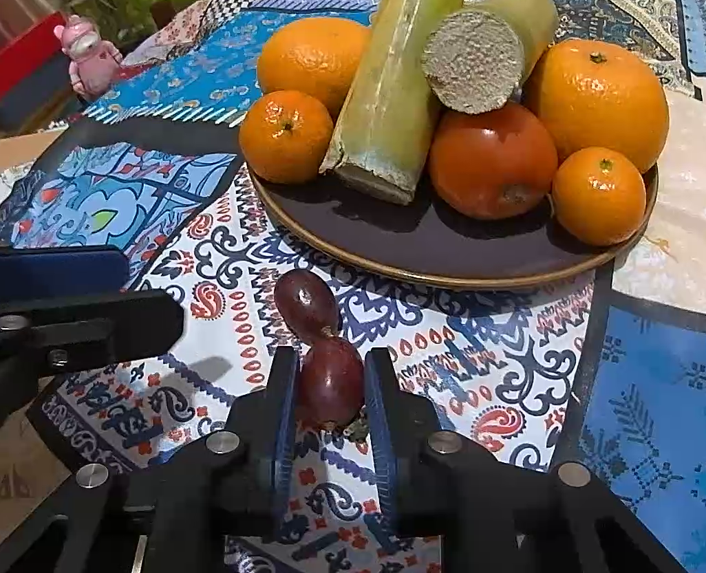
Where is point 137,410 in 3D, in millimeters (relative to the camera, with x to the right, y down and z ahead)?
(-68, 41, 119)

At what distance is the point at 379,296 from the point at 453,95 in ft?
0.236

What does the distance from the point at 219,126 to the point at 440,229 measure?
144 millimetres

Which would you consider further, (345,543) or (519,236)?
(519,236)

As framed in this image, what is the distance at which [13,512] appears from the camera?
0.099 meters

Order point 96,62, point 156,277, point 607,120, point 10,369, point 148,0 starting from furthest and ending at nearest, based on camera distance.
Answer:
point 148,0
point 96,62
point 156,277
point 607,120
point 10,369

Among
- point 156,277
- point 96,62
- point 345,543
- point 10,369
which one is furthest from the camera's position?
point 96,62

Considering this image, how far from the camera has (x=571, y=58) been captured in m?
0.132

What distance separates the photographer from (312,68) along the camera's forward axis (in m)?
0.162

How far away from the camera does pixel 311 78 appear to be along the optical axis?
0.163 m

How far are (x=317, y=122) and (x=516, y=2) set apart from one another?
93 millimetres

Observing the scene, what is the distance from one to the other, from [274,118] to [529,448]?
14.2cm

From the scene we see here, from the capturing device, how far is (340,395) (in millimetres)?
116

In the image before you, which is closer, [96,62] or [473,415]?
[473,415]

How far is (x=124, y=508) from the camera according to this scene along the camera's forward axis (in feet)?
0.203

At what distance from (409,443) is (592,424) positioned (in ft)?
0.235

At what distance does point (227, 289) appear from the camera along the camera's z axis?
6.18 inches

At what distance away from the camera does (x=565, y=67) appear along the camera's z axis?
13.2 cm

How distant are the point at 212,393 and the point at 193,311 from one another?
34mm

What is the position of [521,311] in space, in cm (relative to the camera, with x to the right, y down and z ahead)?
(5.7, 0.9, 13.6)

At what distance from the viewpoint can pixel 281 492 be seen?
0.074 m

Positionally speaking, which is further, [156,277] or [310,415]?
[156,277]

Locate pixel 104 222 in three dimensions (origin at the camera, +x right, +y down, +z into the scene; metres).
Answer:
(-0.129, -0.032, 0.193)
